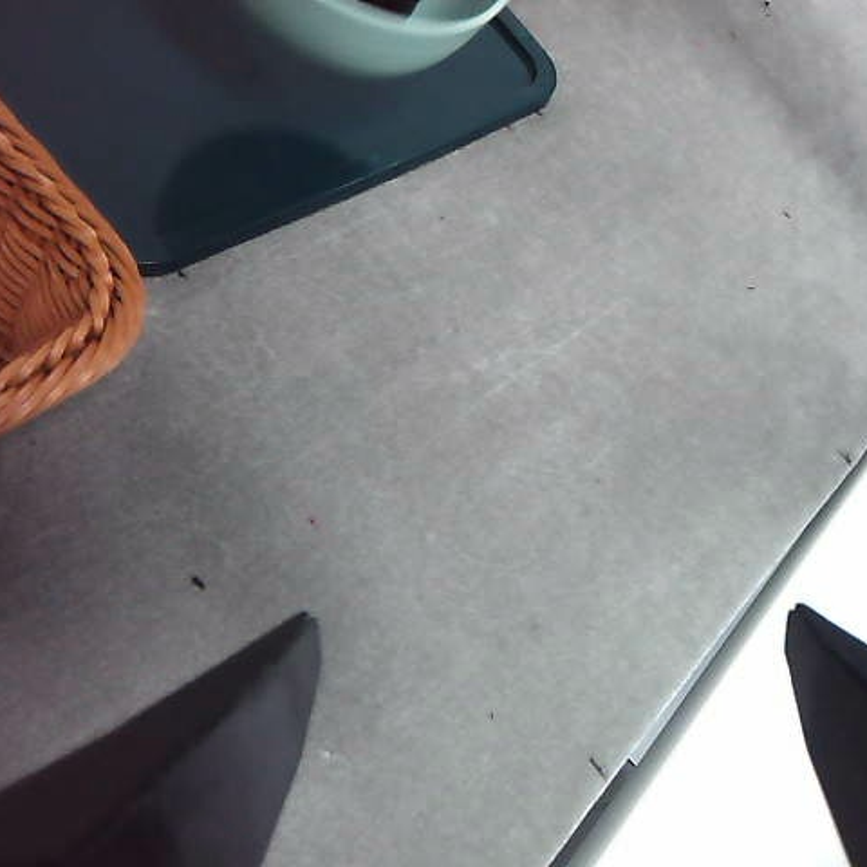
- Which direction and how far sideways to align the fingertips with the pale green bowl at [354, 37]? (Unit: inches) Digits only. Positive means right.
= -2.7
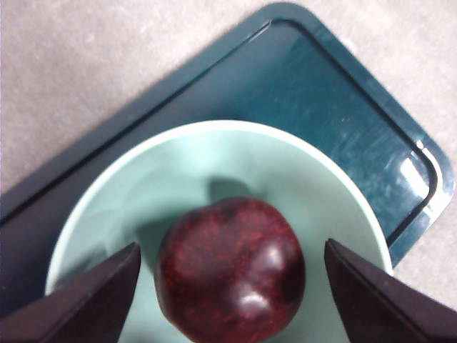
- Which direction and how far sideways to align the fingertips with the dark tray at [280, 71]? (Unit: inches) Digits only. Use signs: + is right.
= 1.1
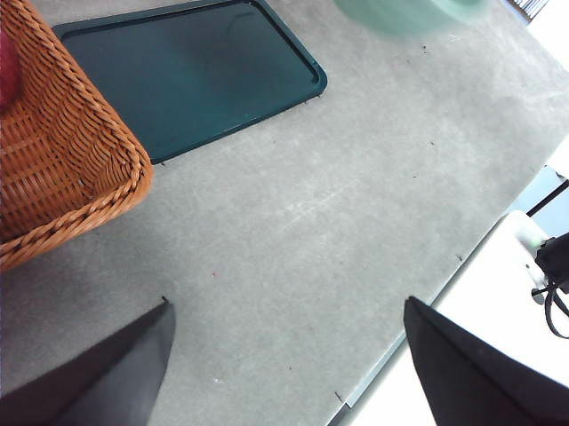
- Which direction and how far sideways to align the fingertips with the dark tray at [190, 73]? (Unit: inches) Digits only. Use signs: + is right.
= -4.1
